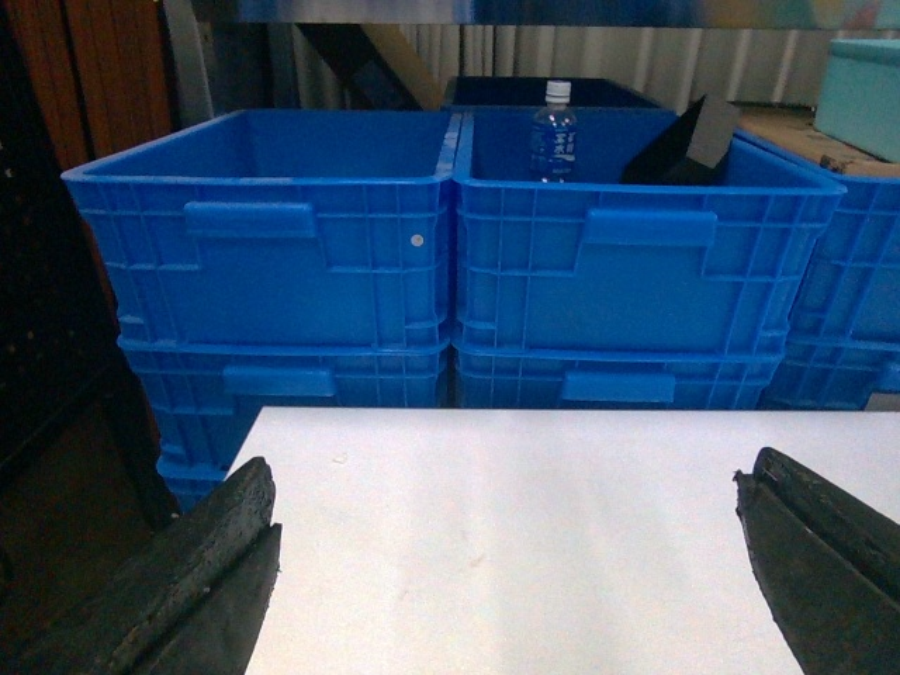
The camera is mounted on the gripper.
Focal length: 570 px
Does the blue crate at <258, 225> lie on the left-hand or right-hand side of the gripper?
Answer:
left
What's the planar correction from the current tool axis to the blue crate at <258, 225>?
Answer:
left: 16.9 centimetres; down: 7.5 centimetres
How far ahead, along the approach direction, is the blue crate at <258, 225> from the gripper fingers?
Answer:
approximately 36.3 centimetres
